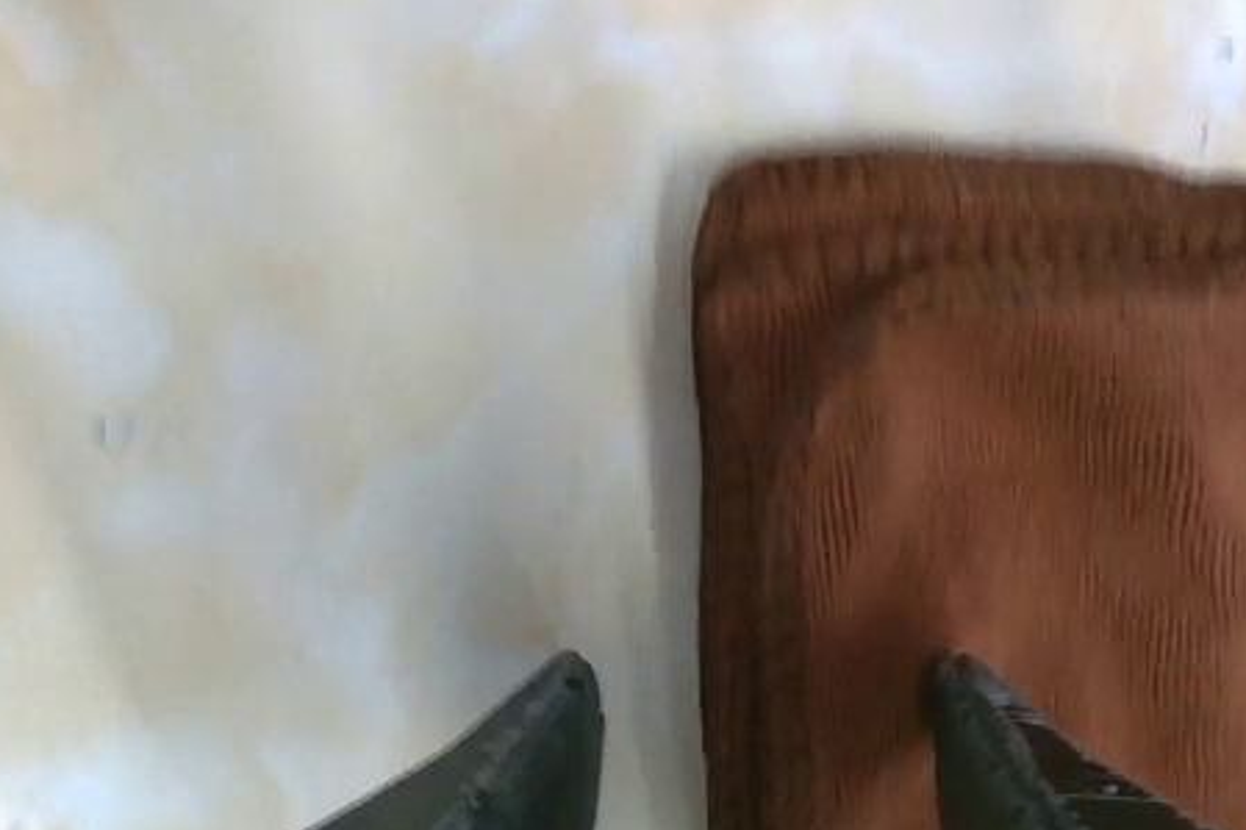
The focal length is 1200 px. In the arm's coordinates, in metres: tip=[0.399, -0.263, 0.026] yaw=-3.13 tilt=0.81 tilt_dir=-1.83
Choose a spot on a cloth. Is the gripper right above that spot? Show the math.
Cloth: at (1172, 439)
Where the gripper would land: (762, 684)
Offset right in the picture ≈ 0.055 m
Offset up in the picture ≈ 0.030 m
Picture right, in the arm's axes = (cos(yaw), sin(yaw)) = (cos(-3.13), sin(-3.13)) = (-1.000, -0.012)
Picture up, in the arm's axes = (-sin(yaw), cos(yaw)) = (0.012, -1.000)
Move = offset right × picture right + offset up × picture up = 0.055 × (-1.000, -0.012) + 0.030 × (0.012, -1.000) = (-0.055, -0.031) m
New position = tip + move = (0.399, -0.263) + (-0.055, -0.031) = (0.344, -0.294) m
Length of the move = √((-0.055)² + (-0.031)²) = 0.063 m
Lined up (within 0.02 m)? 0.063 ≥ 0.02, so no
